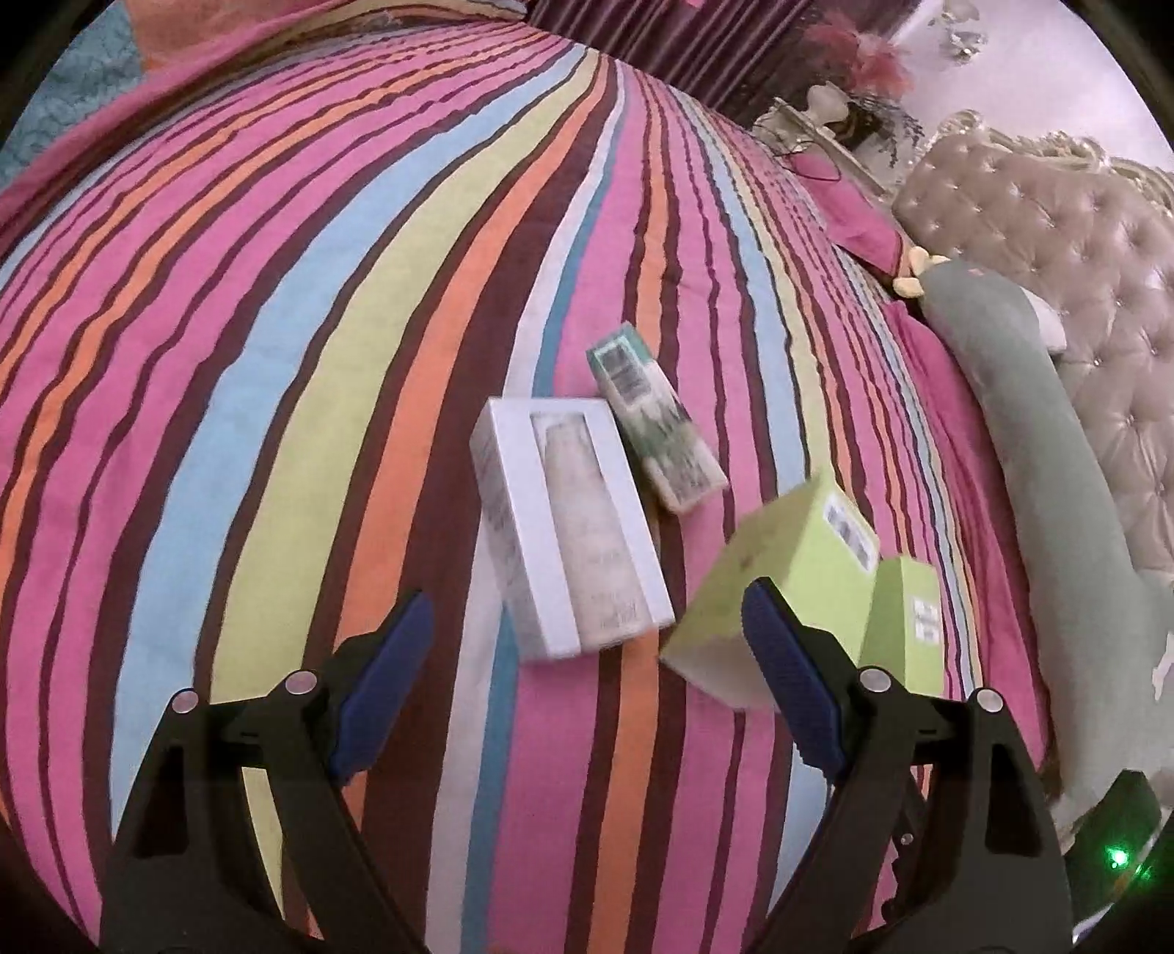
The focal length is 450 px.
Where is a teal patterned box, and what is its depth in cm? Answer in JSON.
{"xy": [657, 423], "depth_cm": 15.0}
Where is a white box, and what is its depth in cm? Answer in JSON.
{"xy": [569, 525], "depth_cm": 13.4}
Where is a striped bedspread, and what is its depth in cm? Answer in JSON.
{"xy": [294, 368], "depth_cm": 14.3}
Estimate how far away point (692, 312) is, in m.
0.270
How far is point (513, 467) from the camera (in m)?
0.135
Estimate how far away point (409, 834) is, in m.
0.098
